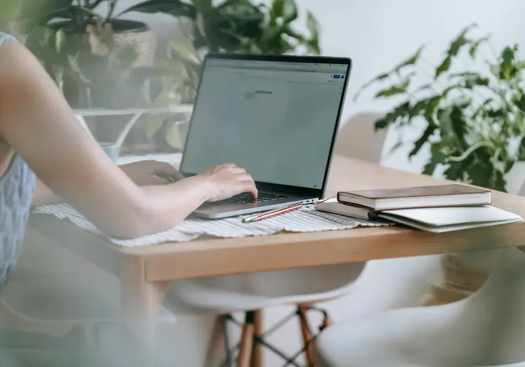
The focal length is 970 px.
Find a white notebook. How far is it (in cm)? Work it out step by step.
Location: (450, 217)
Edges: (379, 216), (521, 217)
Apparent size = √((521 - 379)² + (217 - 216)²) = 142 px
Physical size ≈ 21.5 cm
Distance = focal length × physical size / apparent size = 970 × 21.5 / 142 = 146.9 cm
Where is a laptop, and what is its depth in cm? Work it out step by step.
Location: (268, 126)
Edges: (196, 215), (322, 57)
Apparent size = √((322 - 196)² + (215 - 57)²) = 202 px
Physical size ≈ 37.3 cm
Distance = focal length × physical size / apparent size = 970 × 37.3 / 202 = 179.1 cm
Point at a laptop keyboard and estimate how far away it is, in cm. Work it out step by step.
Location: (250, 199)
Edges: (222, 200), (287, 196)
Apparent size = √((287 - 222)² + (200 - 196)²) = 65 px
Physical size ≈ 10.9 cm
Distance = focal length × physical size / apparent size = 970 × 10.9 / 65 = 162.7 cm
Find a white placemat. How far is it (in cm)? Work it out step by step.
Location: (220, 226)
Edges: (36, 212), (383, 223)
Apparent size = √((383 - 36)² + (223 - 212)²) = 347 px
Physical size ≈ 52.1 cm
Distance = focal length × physical size / apparent size = 970 × 52.1 / 347 = 145.6 cm
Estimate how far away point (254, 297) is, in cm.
195.9
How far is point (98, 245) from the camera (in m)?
1.362
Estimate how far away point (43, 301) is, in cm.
181.0
